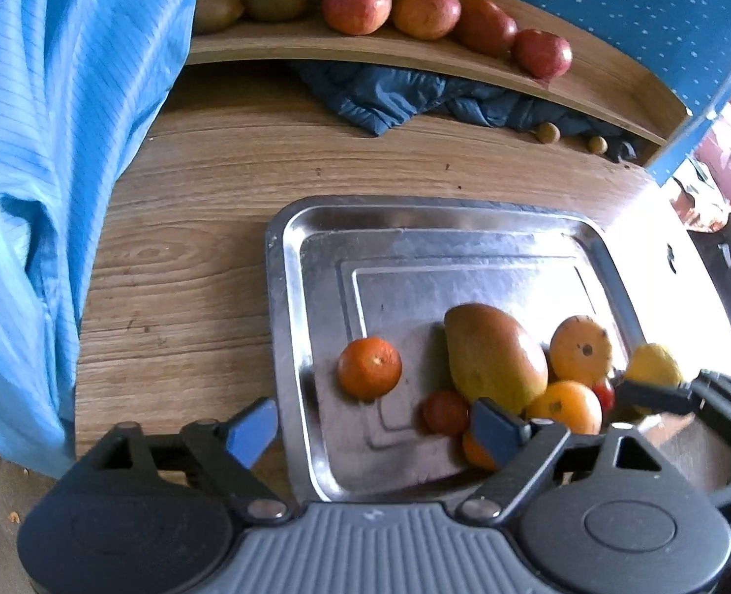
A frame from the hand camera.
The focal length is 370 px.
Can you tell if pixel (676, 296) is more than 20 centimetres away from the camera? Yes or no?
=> yes
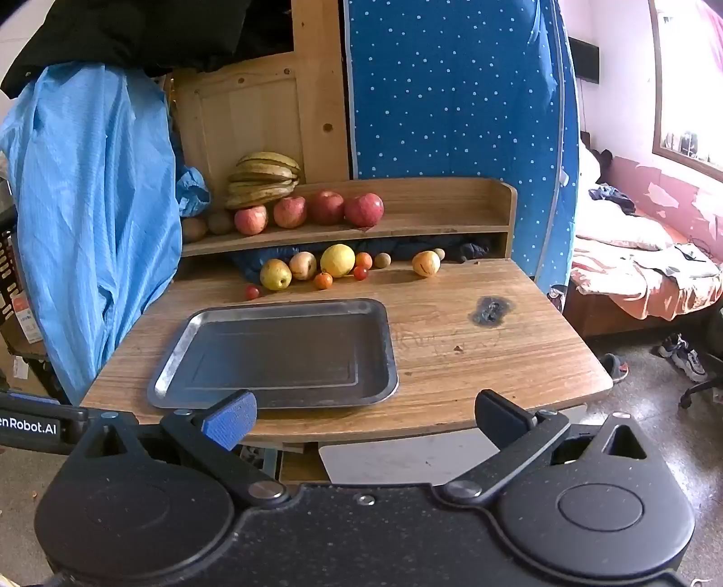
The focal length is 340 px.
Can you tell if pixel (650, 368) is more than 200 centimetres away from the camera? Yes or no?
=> no
